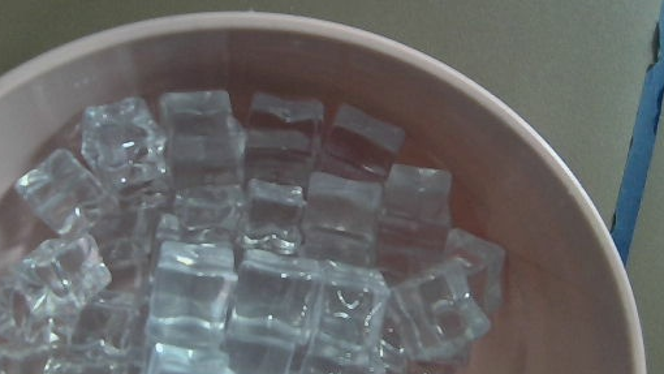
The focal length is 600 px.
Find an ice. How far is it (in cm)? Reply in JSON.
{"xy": [59, 188], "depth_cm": 17.7}
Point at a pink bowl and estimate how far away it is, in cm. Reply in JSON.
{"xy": [557, 373], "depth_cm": 18.1}
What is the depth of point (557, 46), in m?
0.236
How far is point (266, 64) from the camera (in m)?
0.162
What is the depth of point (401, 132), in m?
0.187
